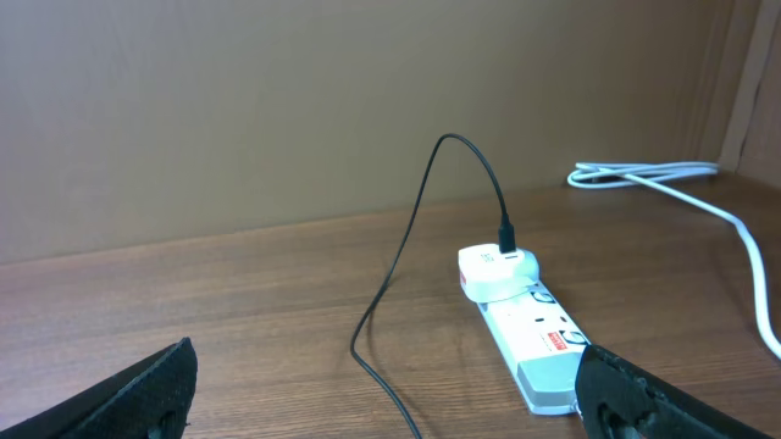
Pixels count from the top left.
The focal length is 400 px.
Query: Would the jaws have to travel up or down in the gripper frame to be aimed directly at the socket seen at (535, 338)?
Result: To aim directly at the socket seen at (535, 338), the end effector must shift, in its own frame, down.
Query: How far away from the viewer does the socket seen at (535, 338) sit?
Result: The distance from the camera to the socket seen at (535, 338) comes out to 30.9 cm.
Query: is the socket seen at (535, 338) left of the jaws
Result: no
